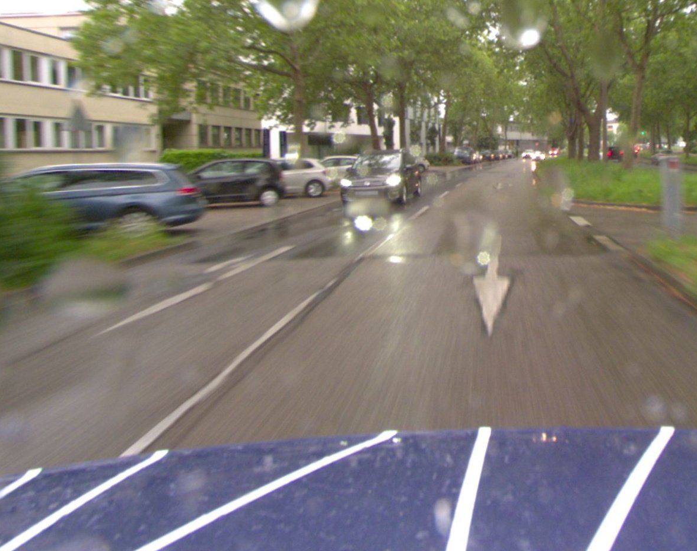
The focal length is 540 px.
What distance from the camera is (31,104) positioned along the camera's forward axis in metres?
25.8

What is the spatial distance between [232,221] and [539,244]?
8.47 metres

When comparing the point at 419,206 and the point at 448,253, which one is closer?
the point at 448,253

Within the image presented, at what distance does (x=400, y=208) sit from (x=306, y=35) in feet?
50.8

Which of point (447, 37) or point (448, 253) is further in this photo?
point (447, 37)

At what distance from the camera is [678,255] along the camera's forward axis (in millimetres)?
6438

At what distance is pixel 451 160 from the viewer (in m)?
53.3

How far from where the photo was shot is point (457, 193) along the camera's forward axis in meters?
19.3

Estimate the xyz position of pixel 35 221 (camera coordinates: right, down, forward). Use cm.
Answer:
(-422, -90, 905)

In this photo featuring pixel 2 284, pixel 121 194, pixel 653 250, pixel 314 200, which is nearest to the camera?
pixel 653 250

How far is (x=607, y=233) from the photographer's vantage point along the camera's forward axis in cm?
961

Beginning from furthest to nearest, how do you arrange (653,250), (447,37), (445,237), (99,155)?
(99,155), (447,37), (445,237), (653,250)

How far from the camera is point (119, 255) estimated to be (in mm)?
9692

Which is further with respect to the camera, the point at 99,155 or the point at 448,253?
the point at 99,155

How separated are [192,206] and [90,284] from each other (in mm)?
3342

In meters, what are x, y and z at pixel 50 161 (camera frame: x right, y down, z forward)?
(-12.36, -5.28, 27.07)

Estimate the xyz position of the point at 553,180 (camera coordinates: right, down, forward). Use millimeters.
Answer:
(6905, -3003, 16871)

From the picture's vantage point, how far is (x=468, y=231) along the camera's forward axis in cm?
1072

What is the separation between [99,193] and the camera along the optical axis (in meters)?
10.9

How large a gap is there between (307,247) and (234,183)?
7363 mm

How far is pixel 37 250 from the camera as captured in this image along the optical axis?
802 centimetres

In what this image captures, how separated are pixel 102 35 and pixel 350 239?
12.2 meters

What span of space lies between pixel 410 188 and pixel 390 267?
8.53 metres
